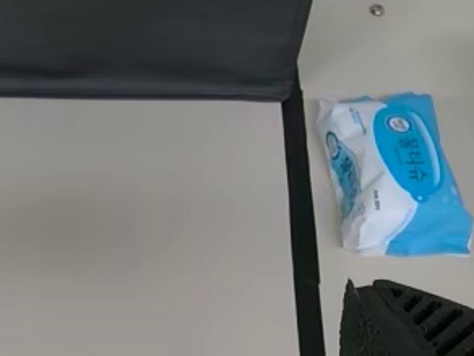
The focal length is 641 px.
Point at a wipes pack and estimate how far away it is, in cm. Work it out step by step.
Location: (398, 178)
Edges: (378, 97), (412, 256)
Size in the image = √((412 - 378)² + (256 - 97)²) = 163 px
True size ≈ 12.1 cm
Distance from the camera = focal length · true size / size in the image = 641 · 12.1 / 163 = 47.6 cm
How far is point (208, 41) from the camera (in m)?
0.49
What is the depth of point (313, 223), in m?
0.49
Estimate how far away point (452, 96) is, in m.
0.55
